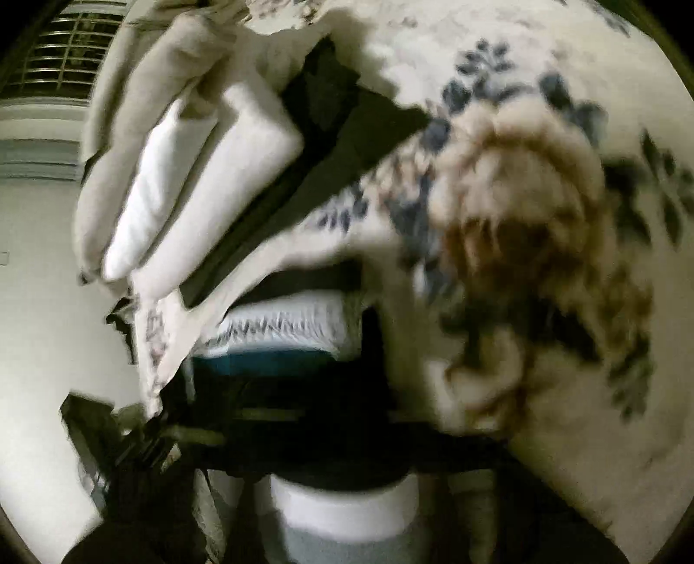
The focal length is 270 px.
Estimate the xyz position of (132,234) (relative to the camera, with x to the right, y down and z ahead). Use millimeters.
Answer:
(-170, -47, 166)

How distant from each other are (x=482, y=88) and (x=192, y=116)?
179mm

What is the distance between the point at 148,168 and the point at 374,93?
17.3 cm

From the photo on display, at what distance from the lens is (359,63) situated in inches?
6.85

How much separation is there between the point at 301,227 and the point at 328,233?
29 millimetres

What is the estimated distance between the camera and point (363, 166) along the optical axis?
0.17 meters

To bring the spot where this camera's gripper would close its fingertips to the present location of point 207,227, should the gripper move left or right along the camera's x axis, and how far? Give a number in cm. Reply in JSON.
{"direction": "left", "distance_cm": 10.8}

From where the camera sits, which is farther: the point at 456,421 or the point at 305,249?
the point at 305,249

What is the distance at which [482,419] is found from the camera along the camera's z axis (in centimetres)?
12.3

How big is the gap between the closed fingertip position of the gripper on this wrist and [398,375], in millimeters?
46

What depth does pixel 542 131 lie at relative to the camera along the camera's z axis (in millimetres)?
96

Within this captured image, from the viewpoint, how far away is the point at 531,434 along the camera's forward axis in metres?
0.10

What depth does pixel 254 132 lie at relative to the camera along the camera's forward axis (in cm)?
13.8

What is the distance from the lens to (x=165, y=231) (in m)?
0.19

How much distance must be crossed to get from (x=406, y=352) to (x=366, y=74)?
0.22m

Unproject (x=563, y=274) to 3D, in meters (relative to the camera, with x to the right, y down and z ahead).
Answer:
(0.109, -0.009, 0.099)

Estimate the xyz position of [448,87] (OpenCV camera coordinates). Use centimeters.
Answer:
(7.1, -13.7, 13.0)

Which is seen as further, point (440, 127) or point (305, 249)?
point (305, 249)

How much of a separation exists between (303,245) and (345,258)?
0.04m

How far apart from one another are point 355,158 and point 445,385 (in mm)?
159

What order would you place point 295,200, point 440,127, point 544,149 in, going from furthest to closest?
point 295,200 → point 440,127 → point 544,149

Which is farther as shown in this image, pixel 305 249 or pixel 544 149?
pixel 305 249

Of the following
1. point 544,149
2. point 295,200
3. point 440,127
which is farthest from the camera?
point 295,200

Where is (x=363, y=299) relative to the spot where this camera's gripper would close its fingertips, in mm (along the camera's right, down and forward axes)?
(13, -32, 43)

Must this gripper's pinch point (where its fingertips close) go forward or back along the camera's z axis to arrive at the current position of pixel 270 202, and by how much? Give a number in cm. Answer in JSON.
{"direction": "forward", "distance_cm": 6.8}

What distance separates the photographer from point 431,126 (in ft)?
0.47

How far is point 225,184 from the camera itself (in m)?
0.16
